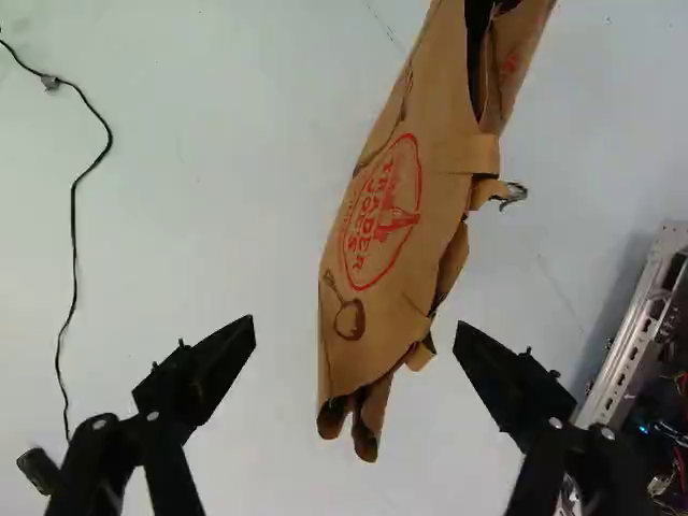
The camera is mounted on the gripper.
relative depth pixel (257, 499) wrt pixel (328, 256) ... 28.2 cm.
range to the bag @ (404, 216) ... 23.7 cm.
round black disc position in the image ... No round black disc in this image.
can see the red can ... No.
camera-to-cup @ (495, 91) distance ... No cup in view.
depth to pixel (99, 135) ... 53.6 cm.
